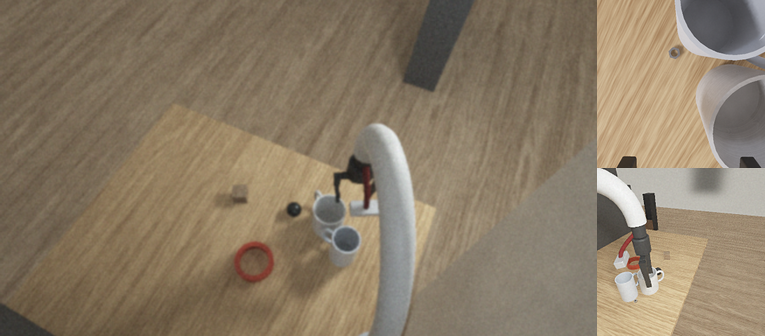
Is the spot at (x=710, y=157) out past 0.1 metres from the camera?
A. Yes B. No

A

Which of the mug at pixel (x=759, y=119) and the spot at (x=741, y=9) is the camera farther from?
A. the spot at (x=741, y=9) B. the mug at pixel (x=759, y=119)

B

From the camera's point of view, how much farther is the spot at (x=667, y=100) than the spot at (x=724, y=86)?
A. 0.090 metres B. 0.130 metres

A

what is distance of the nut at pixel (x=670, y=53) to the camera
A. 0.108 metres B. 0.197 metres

B

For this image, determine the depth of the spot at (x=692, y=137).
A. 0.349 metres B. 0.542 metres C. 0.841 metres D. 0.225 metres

D

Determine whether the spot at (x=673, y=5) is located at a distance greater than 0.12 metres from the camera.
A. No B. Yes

B

